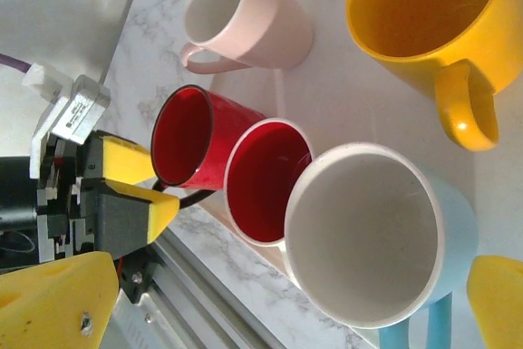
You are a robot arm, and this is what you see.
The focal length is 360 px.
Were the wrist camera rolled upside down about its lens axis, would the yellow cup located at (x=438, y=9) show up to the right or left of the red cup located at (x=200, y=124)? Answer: left
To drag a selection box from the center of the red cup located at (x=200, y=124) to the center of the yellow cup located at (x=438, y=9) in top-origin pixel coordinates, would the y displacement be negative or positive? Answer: negative
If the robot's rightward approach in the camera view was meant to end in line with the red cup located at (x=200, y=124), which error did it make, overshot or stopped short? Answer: overshot
